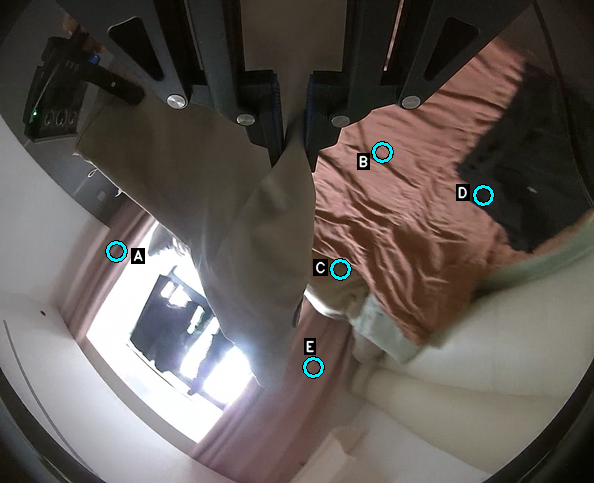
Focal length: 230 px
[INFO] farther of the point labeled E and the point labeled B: point labeled E
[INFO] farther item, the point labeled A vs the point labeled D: point labeled A
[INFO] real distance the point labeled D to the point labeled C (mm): 829
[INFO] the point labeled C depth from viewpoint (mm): 1102
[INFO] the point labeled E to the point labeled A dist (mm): 1863
